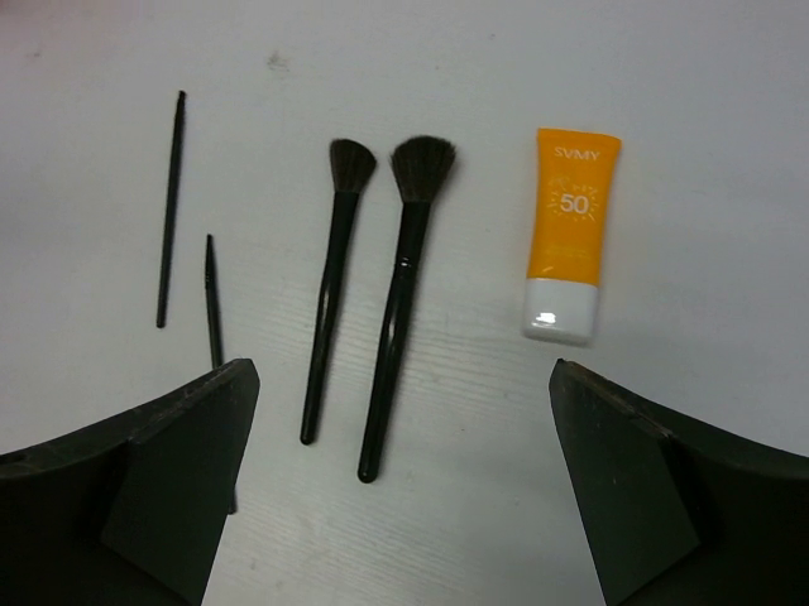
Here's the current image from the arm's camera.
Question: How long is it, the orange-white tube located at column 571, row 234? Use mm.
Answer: 115 mm.

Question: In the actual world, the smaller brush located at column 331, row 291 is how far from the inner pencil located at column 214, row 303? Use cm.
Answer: 7.3 cm.

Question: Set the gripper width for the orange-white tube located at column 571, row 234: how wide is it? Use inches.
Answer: 1.3 in.

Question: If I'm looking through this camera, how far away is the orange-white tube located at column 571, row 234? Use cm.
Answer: 24.9 cm.

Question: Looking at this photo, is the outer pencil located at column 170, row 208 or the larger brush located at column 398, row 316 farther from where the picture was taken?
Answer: The outer pencil.

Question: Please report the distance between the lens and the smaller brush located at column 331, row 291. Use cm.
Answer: 27.4 cm.

